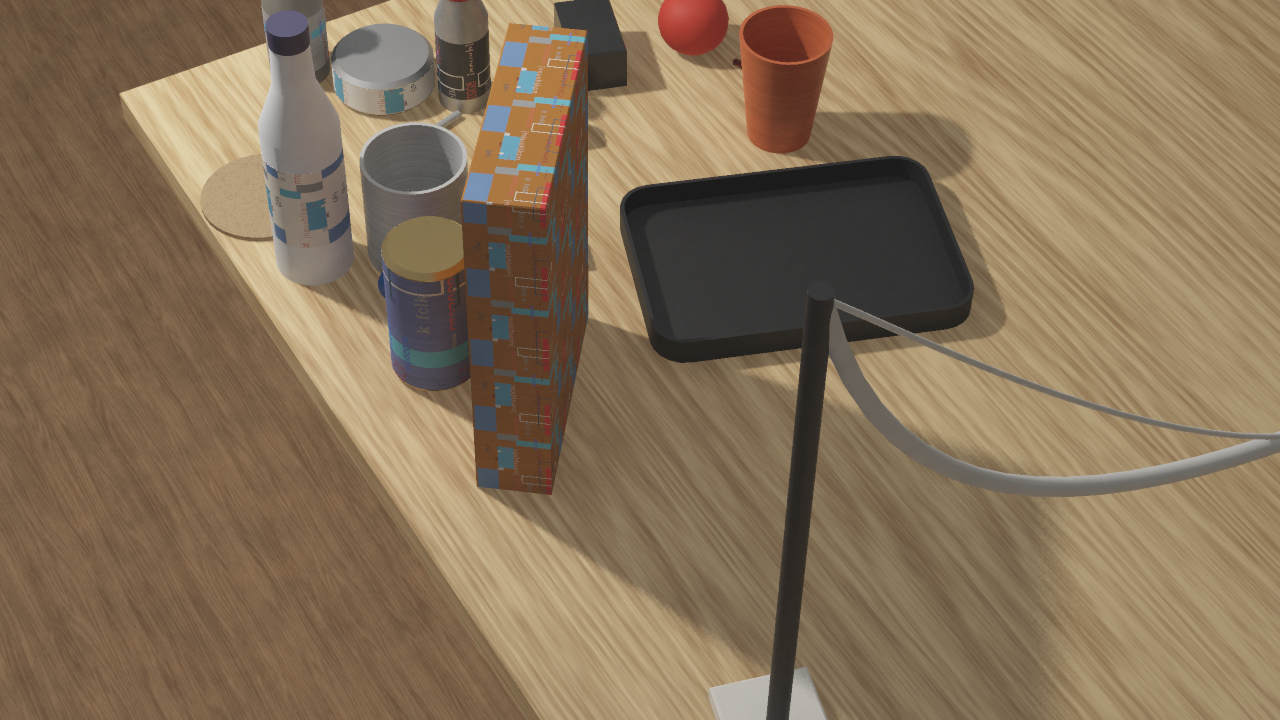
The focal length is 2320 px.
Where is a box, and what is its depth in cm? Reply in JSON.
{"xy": [527, 256], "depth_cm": 146.9}
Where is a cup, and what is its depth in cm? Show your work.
Position in the image: (783, 74)
Edge pixels: (743, 79), (823, 79)
Apparent size = 823 - 743 = 80 px
True size ≈ 6.3 cm
Depth = focal length · true size / apparent size = 2320 · 6.3 / 80 = 182.7 cm
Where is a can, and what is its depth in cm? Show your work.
Position in the image: (383, 69)
Edge pixels: (332, 69), (434, 69)
Apparent size = 434 - 332 = 102 px
True size ≈ 8.4 cm
Depth = focal length · true size / apparent size = 2320 · 8.4 / 102 = 191.1 cm
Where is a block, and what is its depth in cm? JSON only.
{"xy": [600, 40], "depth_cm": 192.5}
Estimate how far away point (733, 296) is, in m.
1.774
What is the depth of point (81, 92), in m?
3.284
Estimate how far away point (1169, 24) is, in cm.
201.4
